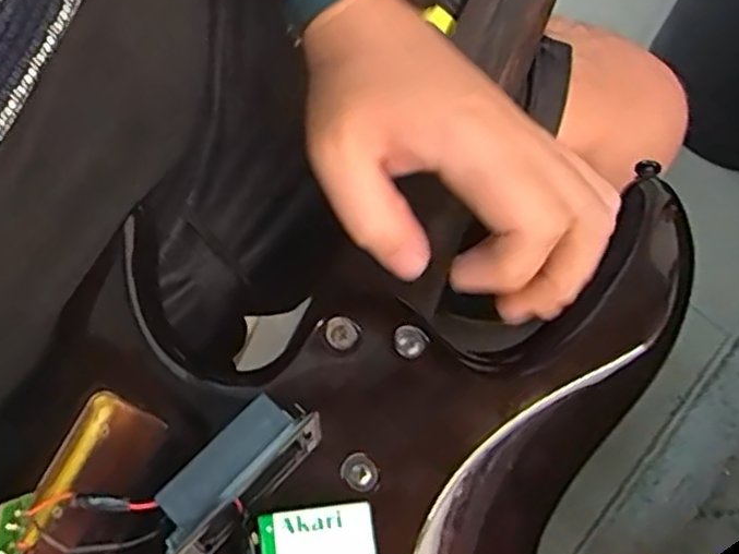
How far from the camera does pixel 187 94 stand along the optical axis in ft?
1.128

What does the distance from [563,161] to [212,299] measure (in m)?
0.199

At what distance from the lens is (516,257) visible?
0.279m

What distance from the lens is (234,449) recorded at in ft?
0.868

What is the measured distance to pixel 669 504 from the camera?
0.909m

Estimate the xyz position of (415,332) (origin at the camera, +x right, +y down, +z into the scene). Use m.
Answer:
(0.020, 0.025, 0.334)

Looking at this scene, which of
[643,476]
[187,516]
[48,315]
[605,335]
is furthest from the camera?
[643,476]

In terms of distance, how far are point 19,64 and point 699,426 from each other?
3.054 ft

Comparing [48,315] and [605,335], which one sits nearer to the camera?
[48,315]

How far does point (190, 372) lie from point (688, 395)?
0.832 m

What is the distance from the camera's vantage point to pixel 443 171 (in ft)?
0.947

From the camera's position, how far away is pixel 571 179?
28.9cm

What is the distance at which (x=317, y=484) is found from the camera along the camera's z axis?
297 mm

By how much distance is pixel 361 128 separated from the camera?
0.286 metres

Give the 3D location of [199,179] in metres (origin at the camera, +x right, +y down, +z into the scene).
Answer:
(-0.093, -0.053, 0.375)

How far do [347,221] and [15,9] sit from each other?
0.489ft

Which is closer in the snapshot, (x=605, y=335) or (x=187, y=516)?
(x=187, y=516)

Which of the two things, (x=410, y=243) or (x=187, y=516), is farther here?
(x=410, y=243)

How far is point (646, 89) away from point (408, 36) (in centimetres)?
23.5

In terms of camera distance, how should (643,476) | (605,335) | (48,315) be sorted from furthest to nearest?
(643,476)
(605,335)
(48,315)

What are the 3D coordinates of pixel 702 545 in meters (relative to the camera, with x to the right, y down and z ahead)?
(0.390, 0.317, 0.907)

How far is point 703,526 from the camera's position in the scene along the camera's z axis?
2.990 feet

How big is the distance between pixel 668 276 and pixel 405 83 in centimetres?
18.7
